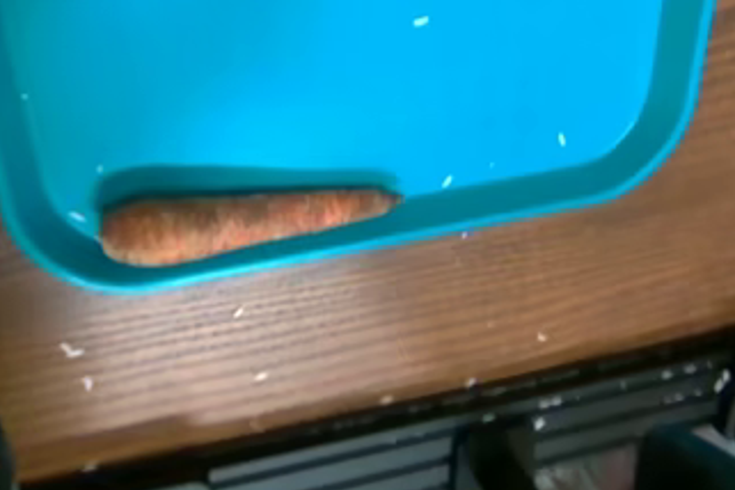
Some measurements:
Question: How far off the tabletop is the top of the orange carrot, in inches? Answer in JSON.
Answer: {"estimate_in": 1.1}

